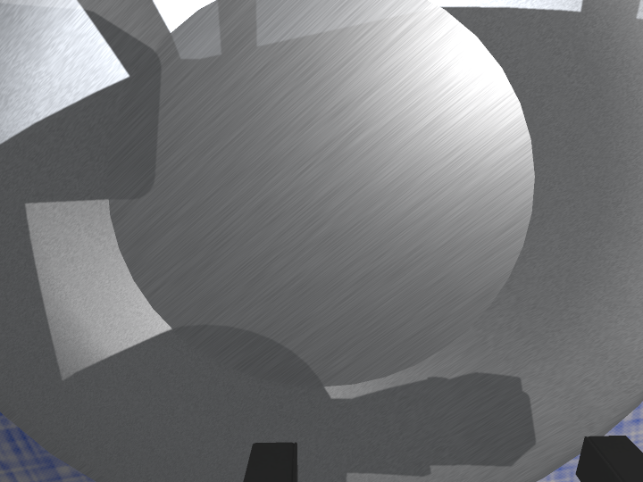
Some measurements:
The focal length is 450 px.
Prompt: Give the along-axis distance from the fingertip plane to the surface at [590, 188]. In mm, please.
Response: approximately 30 millimetres

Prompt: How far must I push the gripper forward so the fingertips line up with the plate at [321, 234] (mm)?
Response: approximately 36 millimetres

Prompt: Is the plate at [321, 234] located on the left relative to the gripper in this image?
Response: yes

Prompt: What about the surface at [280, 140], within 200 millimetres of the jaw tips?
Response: yes

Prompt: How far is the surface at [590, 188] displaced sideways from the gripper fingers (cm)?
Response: right 4 centimetres

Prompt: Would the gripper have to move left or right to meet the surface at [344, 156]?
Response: left

